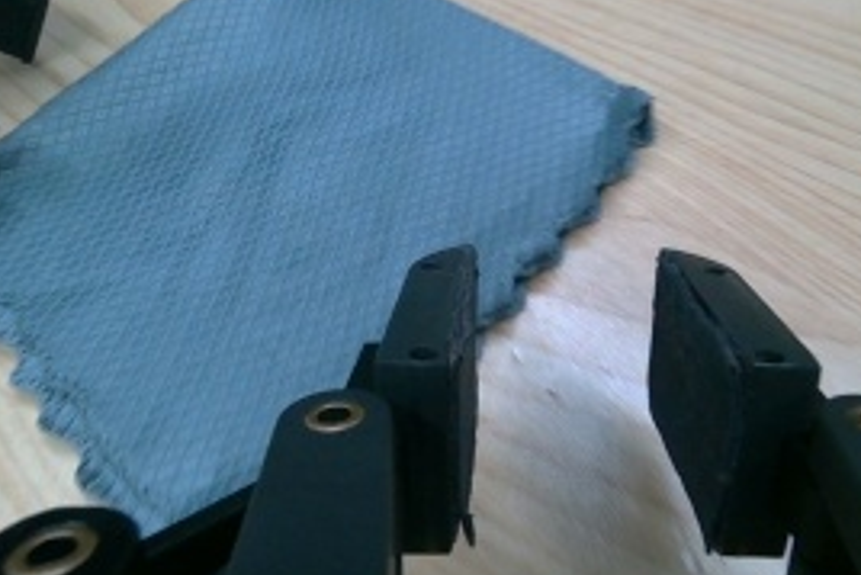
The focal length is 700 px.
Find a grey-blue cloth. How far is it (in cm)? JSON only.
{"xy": [329, 130], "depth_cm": 15.8}
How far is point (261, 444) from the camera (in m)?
0.110
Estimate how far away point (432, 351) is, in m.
0.074
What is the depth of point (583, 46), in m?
0.172
